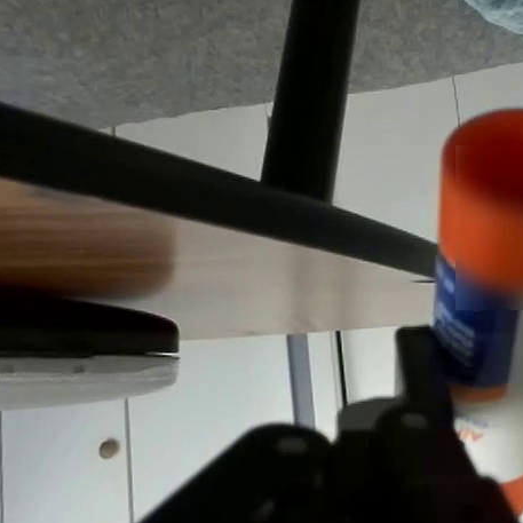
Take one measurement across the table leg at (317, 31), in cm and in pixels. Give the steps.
Actual span ≈ 3.0 cm
Opposite edges: (288, 27), (355, 37)
Span in the image = √((355 − 288)² + (37 − 27)²) = 68 px
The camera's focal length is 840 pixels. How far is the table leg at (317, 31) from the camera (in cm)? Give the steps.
Distance from the camera = focal length × actual span ÷ span in the image = 840 × 3.0 ÷ 68 = 37.1 cm
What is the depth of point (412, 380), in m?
0.142
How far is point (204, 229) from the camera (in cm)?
20.9
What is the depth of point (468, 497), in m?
0.099
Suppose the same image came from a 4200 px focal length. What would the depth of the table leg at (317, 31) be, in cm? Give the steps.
Distance from the camera = focal length × actual span ÷ span in the image = 4200 × 3.0 ÷ 68 = 185.3 cm
